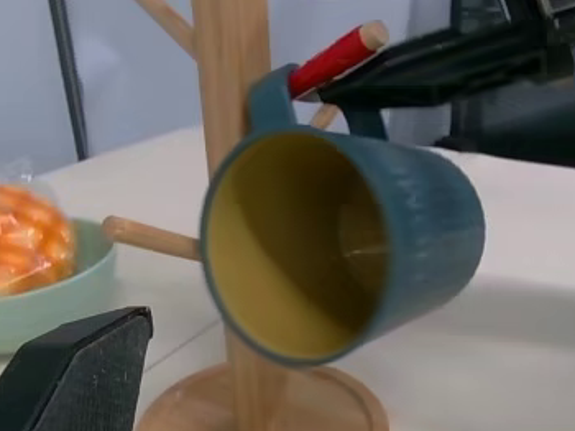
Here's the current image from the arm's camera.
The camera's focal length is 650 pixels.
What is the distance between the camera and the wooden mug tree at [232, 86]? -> Approximately 9.7 inches.
